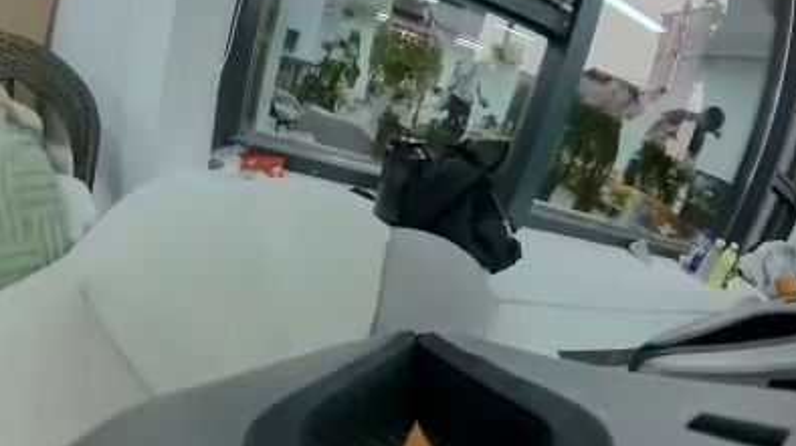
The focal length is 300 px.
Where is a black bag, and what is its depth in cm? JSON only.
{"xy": [447, 202], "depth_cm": 60.8}
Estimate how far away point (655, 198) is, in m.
1.179
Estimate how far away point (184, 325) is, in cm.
29.3
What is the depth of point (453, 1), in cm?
82.1
